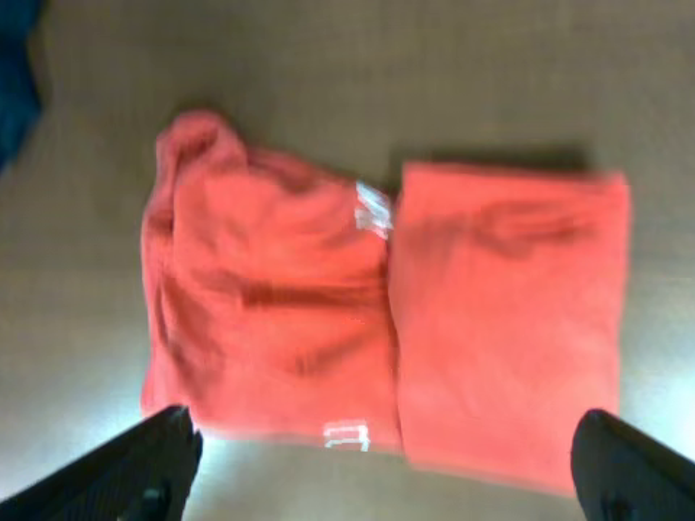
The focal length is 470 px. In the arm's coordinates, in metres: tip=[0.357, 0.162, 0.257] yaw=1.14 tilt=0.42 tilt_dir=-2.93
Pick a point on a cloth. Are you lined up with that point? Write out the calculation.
Cloth: pixel (274, 355)
Going straight down, the gripper lands at: (474, 278)
Gap right in the image: about -0.164 m
Gap up in the image: about -0.075 m
Image right, in the arm's axes = (cos(yaw), sin(yaw)) = (cos(1.14), sin(1.14)) = (0.418, 0.909)
Image up, in the arm's axes = (-sin(yaw), cos(yaw)) = (-0.909, 0.418)
Move = gap right * image right + gap up * image up = -0.164 * (0.418, 0.909) + (-0.075) * (-0.909, 0.418) = (0.000, -0.180) m
Target = tip + move = (0.357, 0.162) + (0.000, -0.180) = (0.357, -0.018) m
Length of the move = sqrt(0.000^2 + (-0.180)^2) = 0.180 m
Lined up (within 0.02 m)? 0.180 >= 0.02, so no
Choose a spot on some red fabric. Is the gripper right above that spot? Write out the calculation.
Red fabric: pixel (508, 265)
Going straight down, the gripper lands at: (474, 278)
Gap right in the image: about 0.023 m
Gap up in the image: about 0.010 m
Image right, in the arm's axes = (cos(yaw), sin(yaw)) = (cos(1.14), sin(1.14)) = (0.418, 0.909)
Image up, in the arm's axes = (-sin(yaw), cos(yaw)) = (-0.909, 0.418)
Move = gap right * image right + gap up * image up = 0.023 * (0.418, 0.909) + 0.010 * (-0.909, 0.418) = (0.001, 0.025) m
Target = tip + move = (0.357, 0.162) + (0.001, 0.025) = (0.358, 0.187) m
Length of the move = sqrt(0.001^2 + 0.025^2) = 0.025 m
Lined up (within 0.02 m)? 0.025 >= 0.02, so no
